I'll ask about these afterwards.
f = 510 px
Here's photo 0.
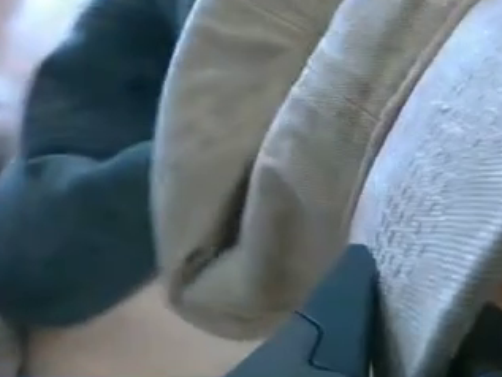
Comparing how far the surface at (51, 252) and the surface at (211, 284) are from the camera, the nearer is the surface at (211, 284).
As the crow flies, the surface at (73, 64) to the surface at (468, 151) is 0.282 m.
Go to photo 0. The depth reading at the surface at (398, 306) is 0.080 m.
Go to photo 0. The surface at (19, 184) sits 0.312 m from the camera.
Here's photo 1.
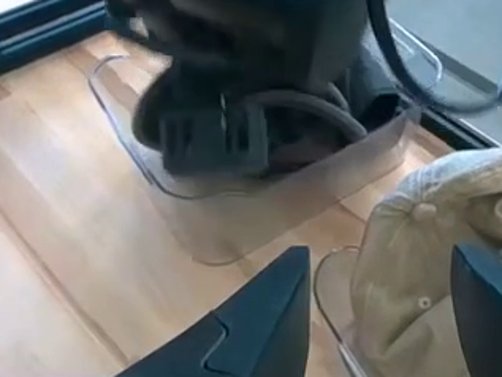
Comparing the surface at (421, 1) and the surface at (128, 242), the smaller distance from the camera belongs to the surface at (128, 242).
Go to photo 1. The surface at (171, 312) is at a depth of 0.411 m.
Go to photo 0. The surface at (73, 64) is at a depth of 0.317 m.
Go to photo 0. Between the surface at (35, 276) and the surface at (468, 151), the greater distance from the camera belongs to the surface at (35, 276).
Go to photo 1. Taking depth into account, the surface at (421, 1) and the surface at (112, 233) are 2.042 m apart.
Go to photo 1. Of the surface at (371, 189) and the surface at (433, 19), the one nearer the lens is the surface at (371, 189).
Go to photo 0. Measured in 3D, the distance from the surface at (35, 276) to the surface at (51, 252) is 0.019 m.
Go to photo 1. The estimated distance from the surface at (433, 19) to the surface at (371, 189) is 1.820 m.
